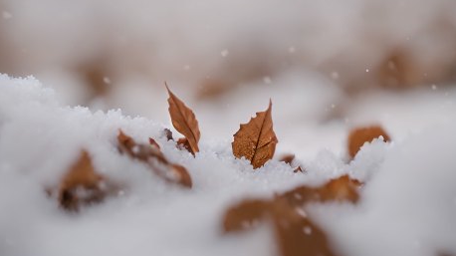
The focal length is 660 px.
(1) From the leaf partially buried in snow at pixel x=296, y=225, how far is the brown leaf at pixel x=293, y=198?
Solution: 1.7 cm
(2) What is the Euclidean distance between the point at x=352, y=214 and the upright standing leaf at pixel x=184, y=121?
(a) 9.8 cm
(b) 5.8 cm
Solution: (a) 9.8 cm
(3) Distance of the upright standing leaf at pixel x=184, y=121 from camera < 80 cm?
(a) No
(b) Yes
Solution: (b) Yes
